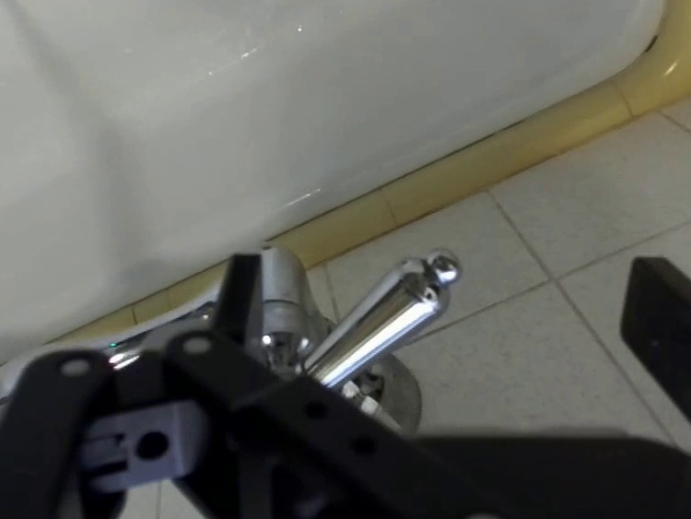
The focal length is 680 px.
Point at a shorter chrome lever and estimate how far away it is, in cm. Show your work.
Position in the image: (379, 326)
Edges: (365, 299), (407, 341)
Apparent span = sqrt((407 - 365)^2 + (341 - 299)^2) = 59 px
Actual span ≈ 1.8 cm
Depth = focal length * actual span / apparent span = 680 * 1.8 / 59 = 20.7 cm
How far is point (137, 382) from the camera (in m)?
0.113
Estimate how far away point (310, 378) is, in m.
0.099
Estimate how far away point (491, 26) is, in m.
0.467
